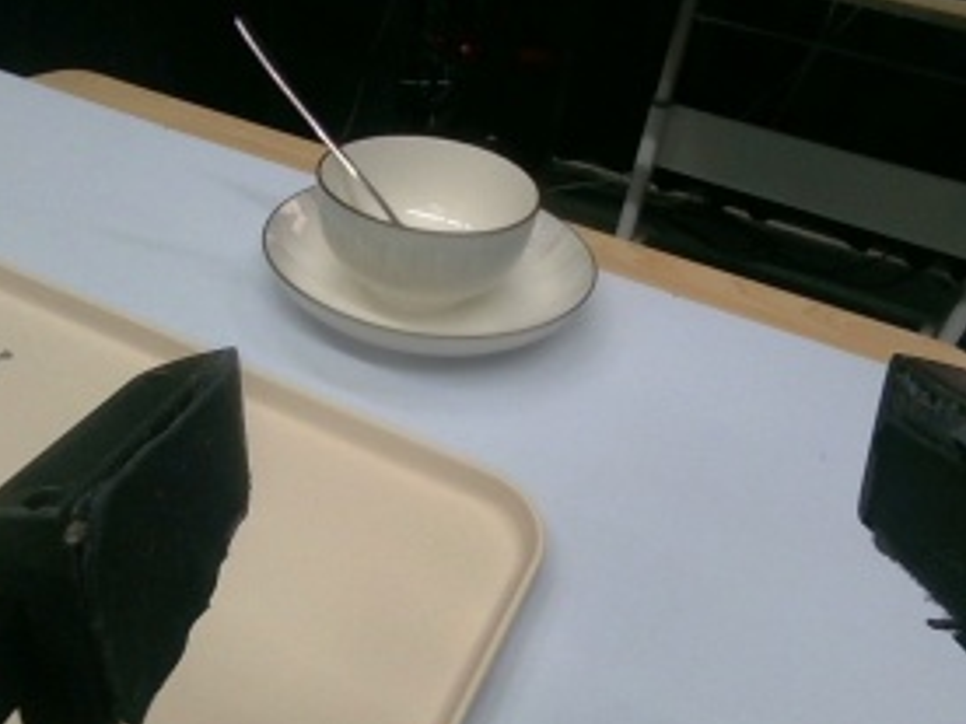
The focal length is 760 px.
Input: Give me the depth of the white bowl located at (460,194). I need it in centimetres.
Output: Roughly 42.5 centimetres.
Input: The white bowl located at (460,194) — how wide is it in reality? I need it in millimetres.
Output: It's about 100 millimetres across.
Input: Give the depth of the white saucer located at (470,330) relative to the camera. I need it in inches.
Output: Looks like 15.2 inches.
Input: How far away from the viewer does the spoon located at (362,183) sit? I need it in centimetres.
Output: Maybe 40.6 centimetres.
